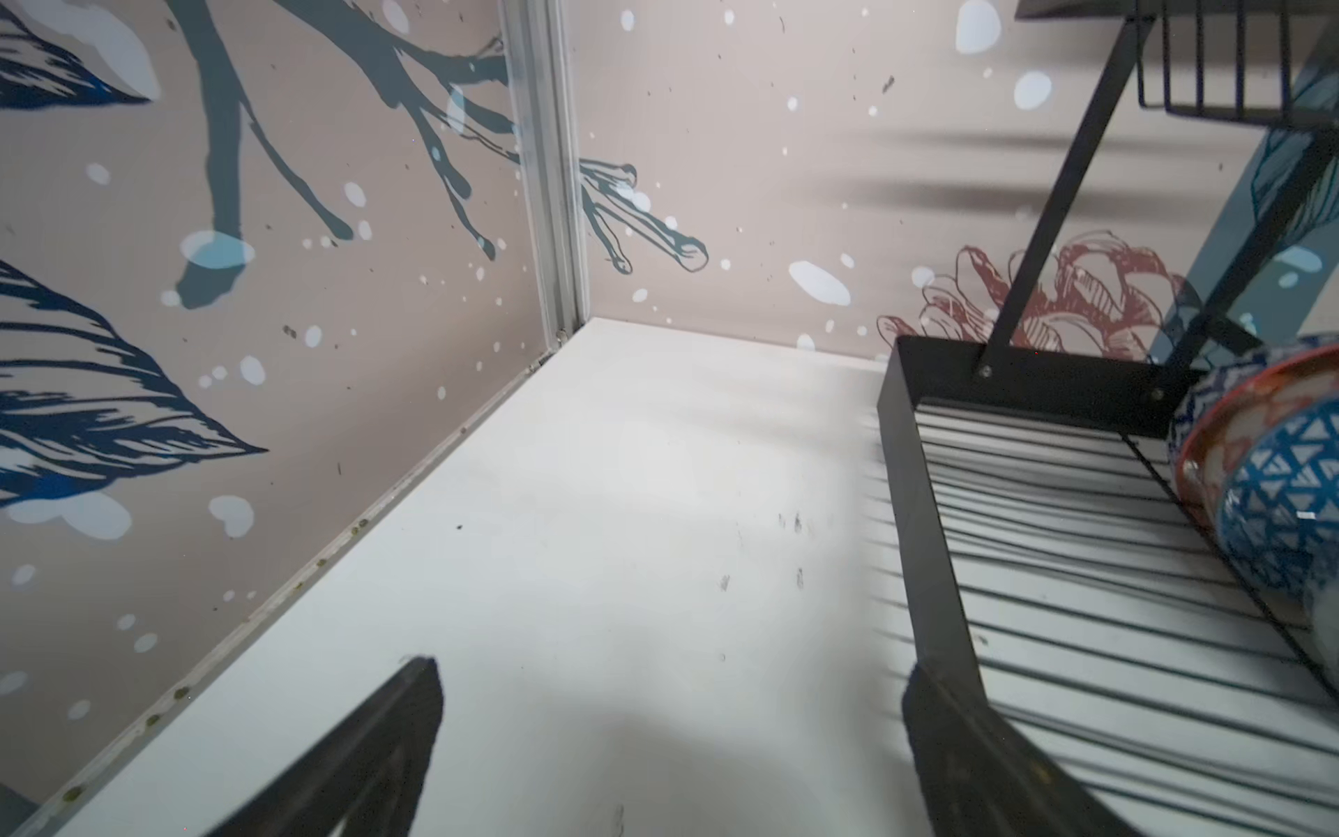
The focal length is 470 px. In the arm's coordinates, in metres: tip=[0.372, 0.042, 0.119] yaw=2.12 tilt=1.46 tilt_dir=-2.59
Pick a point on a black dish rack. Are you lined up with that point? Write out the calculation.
Black dish rack: at (1053, 411)
Going straight down, the gripper lands: below the image
Offset right in the image ~ 0.271 m
Offset up in the image ~ 0.216 m
Image right, in the arm's axes = (cos(yaw), sin(yaw)) = (cos(2.12), sin(2.12)) = (-0.522, 0.853)
Image up, in the arm's axes = (-sin(yaw), cos(yaw)) = (-0.853, -0.522)
Move = offset right * image right + offset up * image up = 0.271 * (-0.522, 0.853) + 0.216 * (-0.853, -0.522) = (-0.326, 0.118) m
New position = tip + move = (0.372, 0.042) + (-0.326, 0.118) = (0.046, 0.160) m
Length of the move = sqrt((-0.326)**2 + 0.118**2) = 0.347 m
Lined up (within 0.02 m)? 0.347 >= 0.02, so no
